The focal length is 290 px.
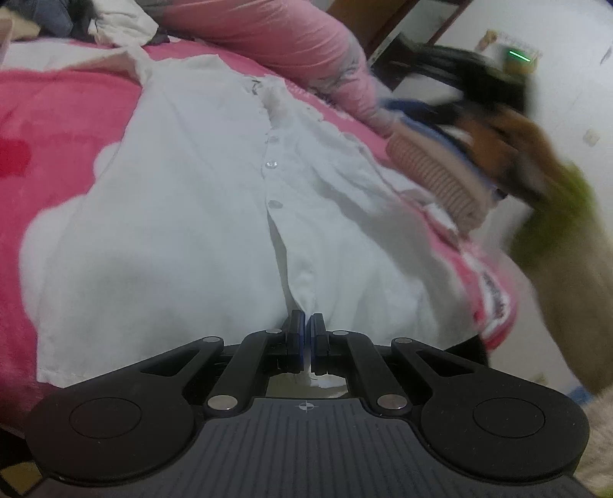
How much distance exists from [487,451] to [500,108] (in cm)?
29.3

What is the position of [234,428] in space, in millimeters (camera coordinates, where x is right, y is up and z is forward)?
(-15, -37, 51)

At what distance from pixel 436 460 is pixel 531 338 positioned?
60.53 inches

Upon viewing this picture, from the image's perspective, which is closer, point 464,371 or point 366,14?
point 464,371

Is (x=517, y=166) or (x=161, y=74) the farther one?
(x=161, y=74)

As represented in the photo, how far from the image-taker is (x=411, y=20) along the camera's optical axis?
2054 mm

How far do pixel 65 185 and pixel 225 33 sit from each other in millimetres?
718

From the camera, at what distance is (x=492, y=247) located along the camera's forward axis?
1303 mm

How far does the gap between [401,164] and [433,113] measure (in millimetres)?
385

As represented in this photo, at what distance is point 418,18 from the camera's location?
2.000 m

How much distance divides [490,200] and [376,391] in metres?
0.610

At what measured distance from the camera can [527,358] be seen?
3.425 ft

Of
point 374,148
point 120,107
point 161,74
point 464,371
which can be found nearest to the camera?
point 464,371

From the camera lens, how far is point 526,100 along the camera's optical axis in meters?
0.189

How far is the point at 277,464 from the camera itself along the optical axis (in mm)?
41

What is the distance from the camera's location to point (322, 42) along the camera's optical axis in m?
0.677

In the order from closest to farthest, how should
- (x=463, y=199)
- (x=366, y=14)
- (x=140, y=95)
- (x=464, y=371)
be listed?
(x=464, y=371) < (x=140, y=95) < (x=463, y=199) < (x=366, y=14)

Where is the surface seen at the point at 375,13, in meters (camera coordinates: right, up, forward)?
(0.618, 2.186, 1.898)

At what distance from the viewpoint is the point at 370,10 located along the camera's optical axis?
72.81 inches

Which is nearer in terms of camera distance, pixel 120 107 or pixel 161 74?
pixel 120 107

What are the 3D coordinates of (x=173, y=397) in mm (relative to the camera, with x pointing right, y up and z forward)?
(-32, -35, 57)

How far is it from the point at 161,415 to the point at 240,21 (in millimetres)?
798

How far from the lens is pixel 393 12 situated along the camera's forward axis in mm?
1964
